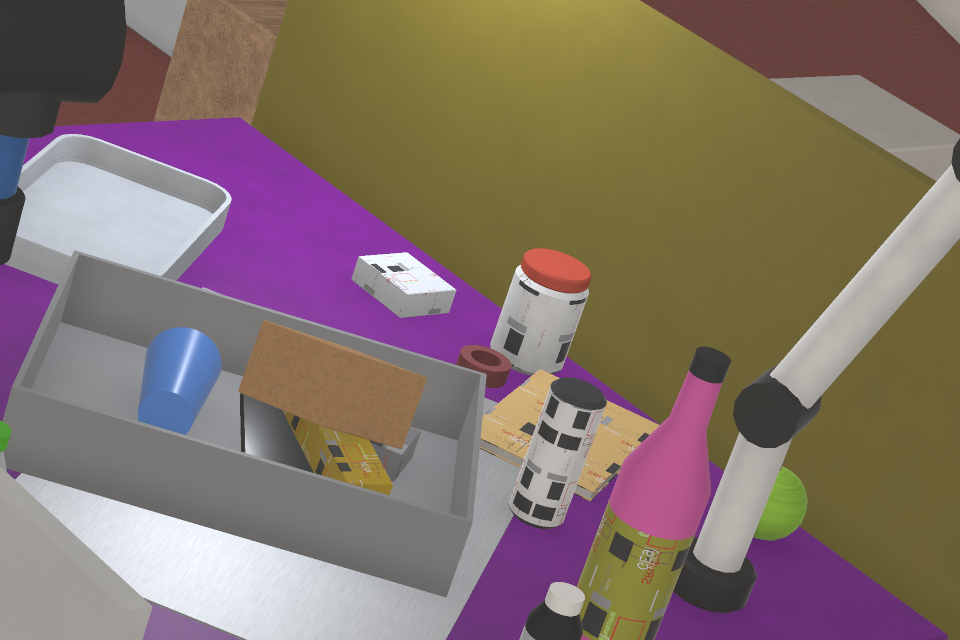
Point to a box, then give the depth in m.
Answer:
(332, 385), 2.419 m

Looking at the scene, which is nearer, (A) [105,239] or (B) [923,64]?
(A) [105,239]

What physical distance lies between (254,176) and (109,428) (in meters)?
0.801

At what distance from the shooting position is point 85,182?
2.957m

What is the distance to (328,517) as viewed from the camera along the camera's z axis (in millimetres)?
2385

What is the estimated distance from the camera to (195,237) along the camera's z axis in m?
2.843

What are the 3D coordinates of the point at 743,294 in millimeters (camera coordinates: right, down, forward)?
(262, -25, 2816)

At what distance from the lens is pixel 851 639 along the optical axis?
2573mm

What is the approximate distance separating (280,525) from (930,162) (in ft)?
6.618

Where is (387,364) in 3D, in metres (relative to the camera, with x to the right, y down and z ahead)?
(-0.080, 0.039, 2.461)

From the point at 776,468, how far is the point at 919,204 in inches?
10.98

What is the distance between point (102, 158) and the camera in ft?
9.827

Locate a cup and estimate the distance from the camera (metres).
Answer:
(177, 378), 2.479 metres

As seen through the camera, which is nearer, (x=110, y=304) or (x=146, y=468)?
(x=146, y=468)

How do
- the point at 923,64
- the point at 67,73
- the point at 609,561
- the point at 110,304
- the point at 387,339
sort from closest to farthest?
the point at 67,73
the point at 609,561
the point at 110,304
the point at 387,339
the point at 923,64

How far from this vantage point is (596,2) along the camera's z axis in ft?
9.568

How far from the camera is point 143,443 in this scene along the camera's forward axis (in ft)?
7.757

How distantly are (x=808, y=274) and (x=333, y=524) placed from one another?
617mm

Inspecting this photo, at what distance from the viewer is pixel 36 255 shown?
2722mm
